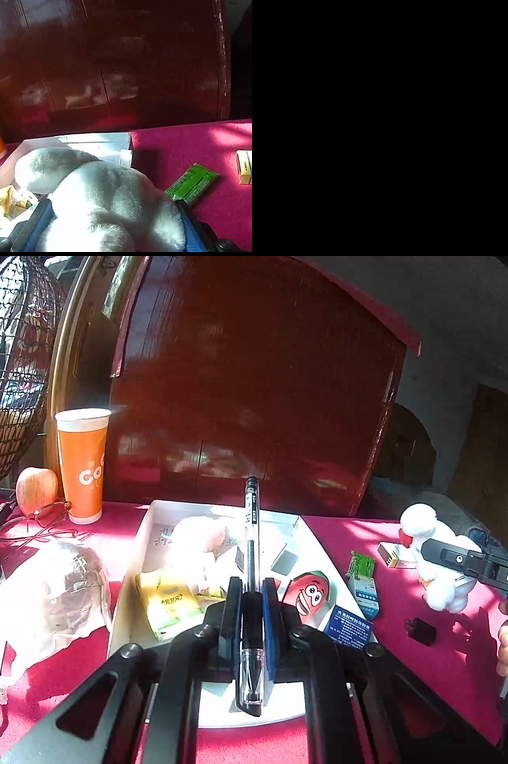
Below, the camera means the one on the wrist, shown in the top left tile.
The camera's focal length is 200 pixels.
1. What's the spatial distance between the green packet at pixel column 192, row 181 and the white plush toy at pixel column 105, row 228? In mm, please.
approx 226 mm
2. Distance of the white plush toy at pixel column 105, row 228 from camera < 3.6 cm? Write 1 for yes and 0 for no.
0
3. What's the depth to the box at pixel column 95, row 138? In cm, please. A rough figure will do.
Approximately 38 cm.
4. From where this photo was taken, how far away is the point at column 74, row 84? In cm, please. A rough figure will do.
It's about 41 cm away.
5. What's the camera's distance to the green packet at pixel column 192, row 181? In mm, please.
276 mm.
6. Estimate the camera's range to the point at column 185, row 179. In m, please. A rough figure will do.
It's roughly 0.28 m from the lens.
